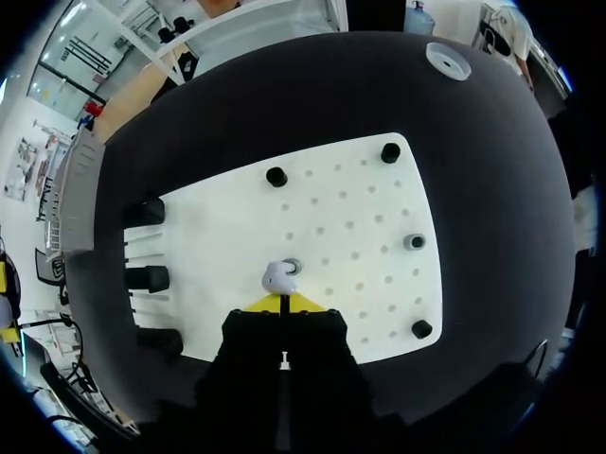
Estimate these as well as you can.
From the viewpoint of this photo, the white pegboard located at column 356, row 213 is 0.126 m away.
